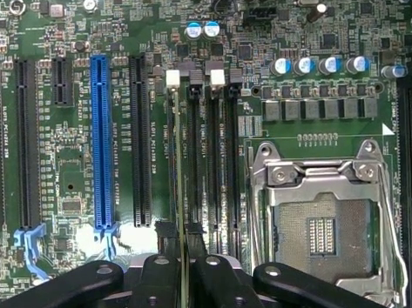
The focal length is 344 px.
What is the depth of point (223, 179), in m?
0.184
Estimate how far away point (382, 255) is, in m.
0.181
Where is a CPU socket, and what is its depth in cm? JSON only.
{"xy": [326, 229], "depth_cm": 18.2}
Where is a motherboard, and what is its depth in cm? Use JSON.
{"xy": [303, 25], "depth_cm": 18.6}
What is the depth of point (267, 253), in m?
0.183
